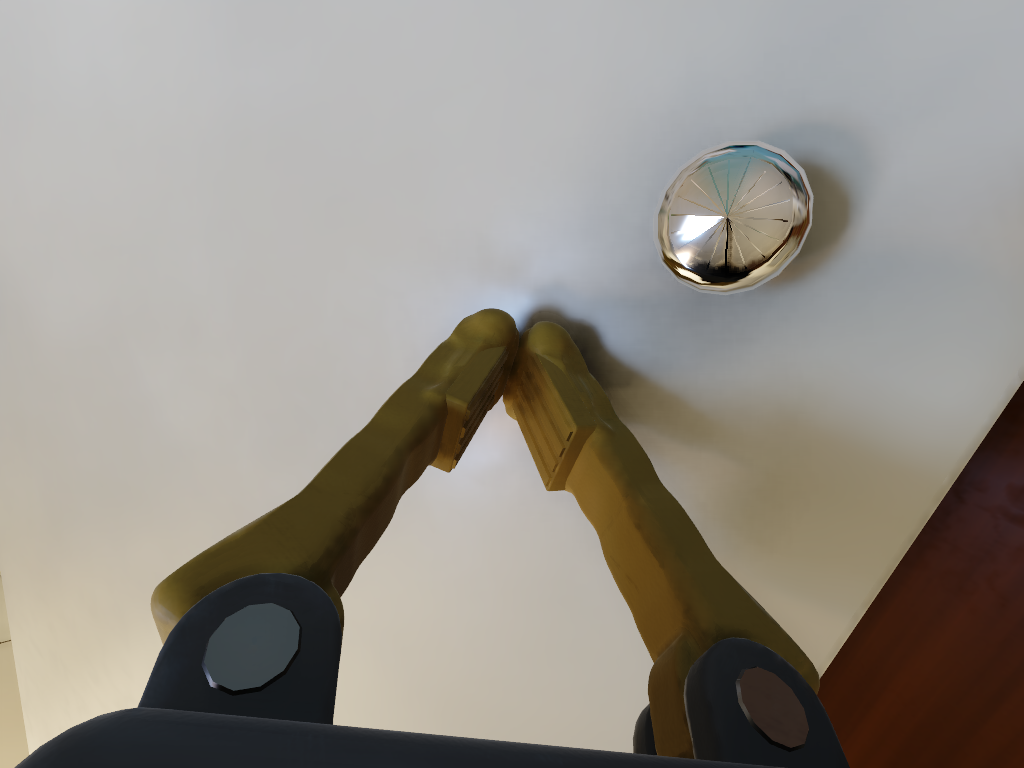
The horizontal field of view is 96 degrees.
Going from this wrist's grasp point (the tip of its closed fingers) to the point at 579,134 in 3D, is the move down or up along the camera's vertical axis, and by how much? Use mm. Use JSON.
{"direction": "up", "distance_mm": 58}

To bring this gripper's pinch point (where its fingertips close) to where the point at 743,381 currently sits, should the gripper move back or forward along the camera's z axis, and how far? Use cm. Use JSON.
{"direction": "back", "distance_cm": 1.9}

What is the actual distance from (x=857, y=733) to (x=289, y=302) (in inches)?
40.19

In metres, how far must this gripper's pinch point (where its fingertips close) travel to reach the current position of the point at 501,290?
0.021

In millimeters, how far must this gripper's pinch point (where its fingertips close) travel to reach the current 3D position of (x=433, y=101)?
80

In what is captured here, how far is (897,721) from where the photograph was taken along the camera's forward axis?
688 mm

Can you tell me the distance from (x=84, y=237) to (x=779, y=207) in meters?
0.313

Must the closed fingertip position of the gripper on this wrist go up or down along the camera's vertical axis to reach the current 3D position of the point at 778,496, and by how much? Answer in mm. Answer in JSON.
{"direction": "down", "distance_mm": 38}

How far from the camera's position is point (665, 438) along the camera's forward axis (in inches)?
5.06

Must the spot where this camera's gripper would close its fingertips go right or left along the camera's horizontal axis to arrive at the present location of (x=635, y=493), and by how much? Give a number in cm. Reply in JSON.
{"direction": "right", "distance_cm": 2.5}

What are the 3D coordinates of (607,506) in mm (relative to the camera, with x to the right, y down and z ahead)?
(20, 26, 96)

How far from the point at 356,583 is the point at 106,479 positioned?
0.201m

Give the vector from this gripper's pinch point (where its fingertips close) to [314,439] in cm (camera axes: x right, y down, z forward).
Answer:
(-8.2, 3.2, 5.6)

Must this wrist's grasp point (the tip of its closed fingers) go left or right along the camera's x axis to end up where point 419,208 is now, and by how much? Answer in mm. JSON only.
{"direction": "left", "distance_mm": 29}

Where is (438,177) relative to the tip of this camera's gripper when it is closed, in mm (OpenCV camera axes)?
(-22, -56, 7)

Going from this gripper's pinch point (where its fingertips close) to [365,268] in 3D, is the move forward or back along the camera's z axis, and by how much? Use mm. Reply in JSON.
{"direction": "forward", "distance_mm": 26}

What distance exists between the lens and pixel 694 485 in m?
0.128

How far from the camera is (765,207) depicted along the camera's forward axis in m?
0.084

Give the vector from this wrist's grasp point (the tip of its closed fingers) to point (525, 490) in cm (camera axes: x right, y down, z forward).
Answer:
(0.5, 4.4, 1.7)

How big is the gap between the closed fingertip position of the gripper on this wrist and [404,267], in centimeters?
5.1
